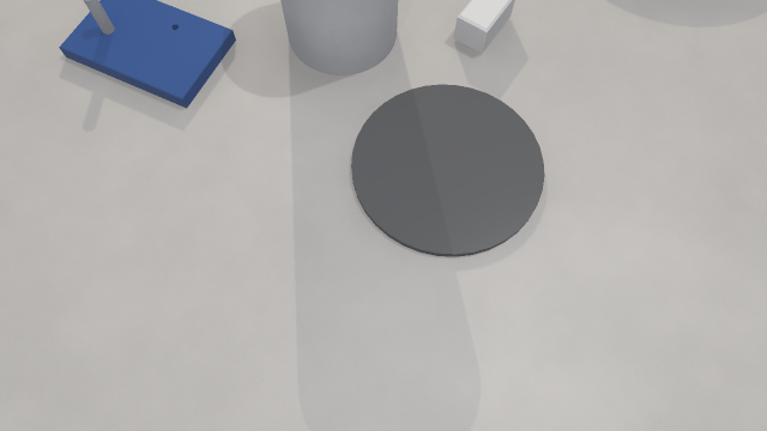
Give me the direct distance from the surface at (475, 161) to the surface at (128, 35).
Approx. 0.213 m.

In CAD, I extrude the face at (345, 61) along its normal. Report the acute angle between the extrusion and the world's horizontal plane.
Approx. 0 deg.

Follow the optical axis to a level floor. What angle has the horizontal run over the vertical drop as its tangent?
Approx. 24 deg.

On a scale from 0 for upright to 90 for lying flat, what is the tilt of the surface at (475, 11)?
Approx. 90 deg.

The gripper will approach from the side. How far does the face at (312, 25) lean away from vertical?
Approx. 0 deg.

